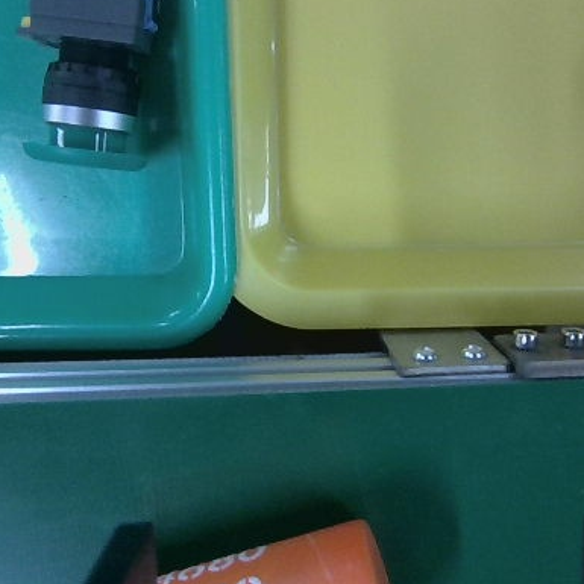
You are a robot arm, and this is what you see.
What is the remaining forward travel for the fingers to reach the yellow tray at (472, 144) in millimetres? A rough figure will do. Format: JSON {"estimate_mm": 107}
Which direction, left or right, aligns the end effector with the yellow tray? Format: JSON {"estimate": "right"}
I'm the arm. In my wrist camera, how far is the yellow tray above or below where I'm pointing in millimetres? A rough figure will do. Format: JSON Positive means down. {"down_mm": -96}
